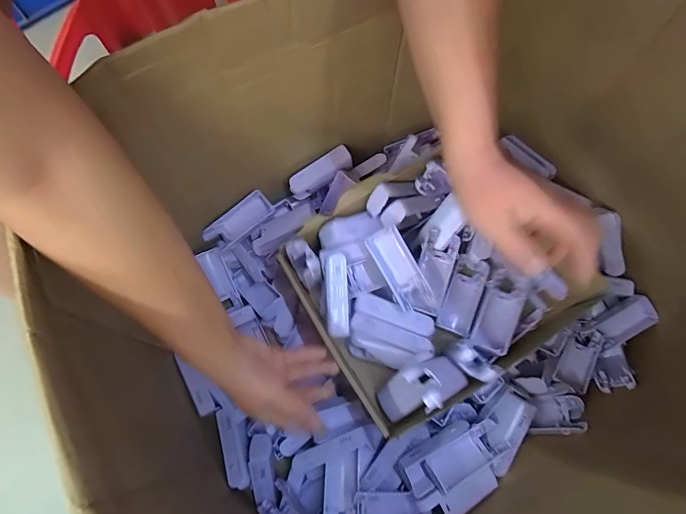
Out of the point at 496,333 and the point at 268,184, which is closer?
the point at 496,333

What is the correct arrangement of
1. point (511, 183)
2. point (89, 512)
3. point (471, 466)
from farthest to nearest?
1. point (471, 466)
2. point (511, 183)
3. point (89, 512)

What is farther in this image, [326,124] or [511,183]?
[326,124]

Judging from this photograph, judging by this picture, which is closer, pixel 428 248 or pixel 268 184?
pixel 428 248

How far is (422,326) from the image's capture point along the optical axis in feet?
1.629

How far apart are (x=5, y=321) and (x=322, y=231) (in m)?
0.558

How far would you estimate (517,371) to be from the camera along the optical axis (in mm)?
547

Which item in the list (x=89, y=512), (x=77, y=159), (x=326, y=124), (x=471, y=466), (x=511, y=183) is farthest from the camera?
(x=326, y=124)

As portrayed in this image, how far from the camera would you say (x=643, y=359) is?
22.58 inches

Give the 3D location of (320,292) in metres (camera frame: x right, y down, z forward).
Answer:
(-0.032, 0.050, 0.542)

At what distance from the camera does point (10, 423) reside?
0.595m

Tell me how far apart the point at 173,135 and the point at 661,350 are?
71.9 cm

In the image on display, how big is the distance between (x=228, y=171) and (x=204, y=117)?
0.107m

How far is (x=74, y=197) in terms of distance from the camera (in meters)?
0.259

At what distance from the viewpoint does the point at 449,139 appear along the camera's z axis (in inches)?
13.06

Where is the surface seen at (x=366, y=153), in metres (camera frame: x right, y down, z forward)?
(0.040, -0.175, 0.650)

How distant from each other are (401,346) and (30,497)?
0.580m

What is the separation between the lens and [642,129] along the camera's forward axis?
0.531 meters

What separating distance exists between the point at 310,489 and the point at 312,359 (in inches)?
8.53

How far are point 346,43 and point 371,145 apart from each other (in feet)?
0.684

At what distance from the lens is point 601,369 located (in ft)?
1.867

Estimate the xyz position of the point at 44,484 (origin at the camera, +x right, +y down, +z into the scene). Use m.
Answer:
(-0.443, 0.337, 0.573)

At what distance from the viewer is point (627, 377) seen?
53.9cm
